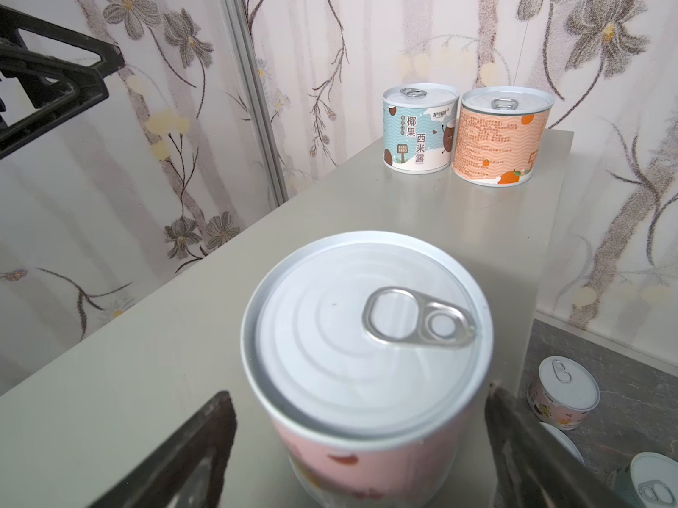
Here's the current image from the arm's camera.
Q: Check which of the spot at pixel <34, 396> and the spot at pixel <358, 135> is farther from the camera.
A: the spot at pixel <358, 135>
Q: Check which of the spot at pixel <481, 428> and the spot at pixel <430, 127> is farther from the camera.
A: the spot at pixel <430, 127>
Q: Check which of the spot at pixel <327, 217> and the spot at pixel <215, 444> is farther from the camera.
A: the spot at pixel <327, 217>
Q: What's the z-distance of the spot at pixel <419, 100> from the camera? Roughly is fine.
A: approx. 26 centimeters
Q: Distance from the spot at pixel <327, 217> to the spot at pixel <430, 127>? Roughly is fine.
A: approx. 12 centimeters
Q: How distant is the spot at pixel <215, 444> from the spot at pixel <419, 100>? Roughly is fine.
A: approx. 28 centimeters
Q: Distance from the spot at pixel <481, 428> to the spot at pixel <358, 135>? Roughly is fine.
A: approx. 62 centimeters
